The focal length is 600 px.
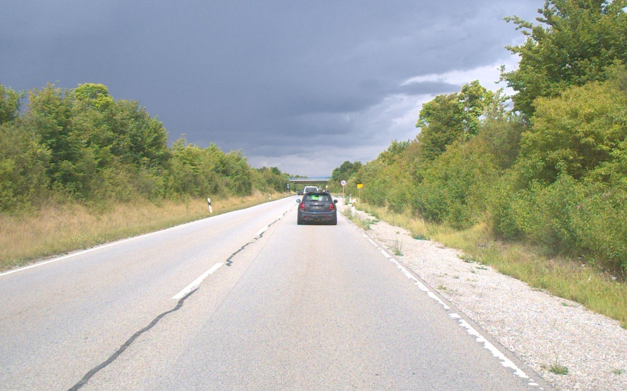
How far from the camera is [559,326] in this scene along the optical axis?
726cm

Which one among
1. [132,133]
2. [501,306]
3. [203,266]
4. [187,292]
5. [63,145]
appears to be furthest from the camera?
[132,133]

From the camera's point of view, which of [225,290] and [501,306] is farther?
[225,290]

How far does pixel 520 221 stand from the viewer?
15380 millimetres

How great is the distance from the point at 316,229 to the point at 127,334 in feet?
56.2

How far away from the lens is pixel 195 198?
52006 mm

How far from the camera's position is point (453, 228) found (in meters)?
21.9

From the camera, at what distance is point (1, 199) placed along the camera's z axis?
20.9 m

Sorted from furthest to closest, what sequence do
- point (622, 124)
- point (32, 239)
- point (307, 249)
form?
point (32, 239)
point (307, 249)
point (622, 124)

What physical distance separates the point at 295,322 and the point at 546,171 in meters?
12.8

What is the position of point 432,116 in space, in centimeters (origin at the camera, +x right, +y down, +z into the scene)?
(944, -600, 4714)

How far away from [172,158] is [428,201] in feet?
73.3

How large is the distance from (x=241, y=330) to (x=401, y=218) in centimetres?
2858

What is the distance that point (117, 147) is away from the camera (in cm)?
3581

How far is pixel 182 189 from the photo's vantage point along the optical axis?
4830 cm

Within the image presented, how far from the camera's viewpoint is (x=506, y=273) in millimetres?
13008

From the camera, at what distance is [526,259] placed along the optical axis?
14043 mm

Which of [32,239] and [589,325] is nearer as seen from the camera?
[589,325]

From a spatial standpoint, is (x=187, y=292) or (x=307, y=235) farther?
(x=307, y=235)

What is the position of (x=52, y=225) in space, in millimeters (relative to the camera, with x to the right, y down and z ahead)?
(-9509, 1045, 22078)

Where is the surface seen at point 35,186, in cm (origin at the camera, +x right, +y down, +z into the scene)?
(-1050, -31, 2284)

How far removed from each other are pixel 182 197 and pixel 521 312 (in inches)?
1662

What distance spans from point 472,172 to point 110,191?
1865 cm
